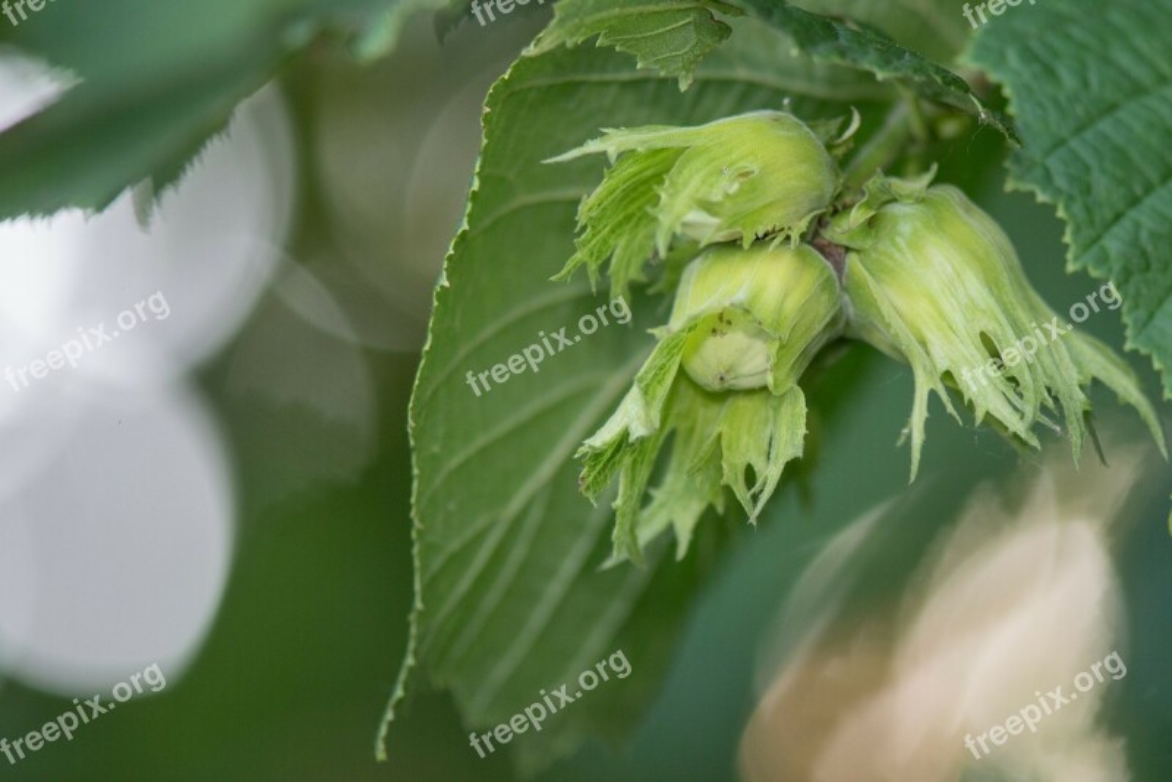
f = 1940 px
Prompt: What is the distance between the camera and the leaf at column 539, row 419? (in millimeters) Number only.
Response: 243

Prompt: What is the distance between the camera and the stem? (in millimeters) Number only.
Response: 222

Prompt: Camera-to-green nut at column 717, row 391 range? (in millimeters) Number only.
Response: 198

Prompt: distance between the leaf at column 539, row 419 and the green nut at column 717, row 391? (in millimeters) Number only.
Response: 49

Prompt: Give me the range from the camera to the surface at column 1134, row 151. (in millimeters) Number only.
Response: 201

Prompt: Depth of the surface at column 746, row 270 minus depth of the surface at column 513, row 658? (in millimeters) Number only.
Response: -67

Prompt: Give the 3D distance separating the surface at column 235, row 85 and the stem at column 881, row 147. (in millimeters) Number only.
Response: 73

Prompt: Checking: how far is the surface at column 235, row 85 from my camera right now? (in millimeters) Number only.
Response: 201

